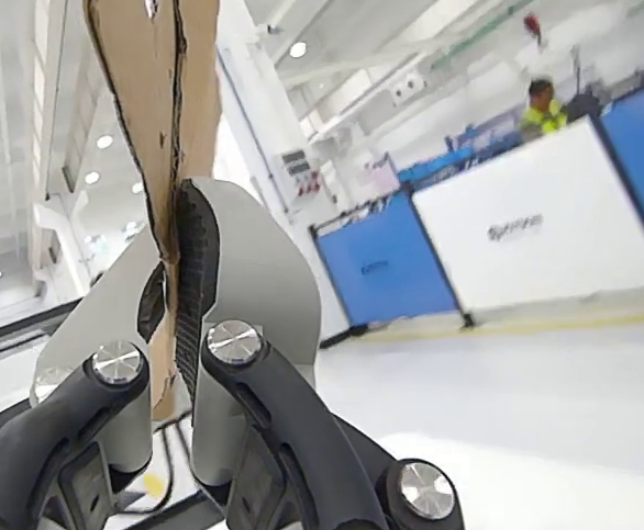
does pixel (x=136, y=309) sit closer to the lens than pixel (x=593, y=369) does yes
Does pixel (x=506, y=342) appear closer to the camera than pixel (x=107, y=214) in this picture? yes
Is pixel (x=158, y=227) nearer to the point the photo was taken from than pixel (x=624, y=183)? yes
Give me the range from the camera to pixel (x=262, y=270). 0.11 meters
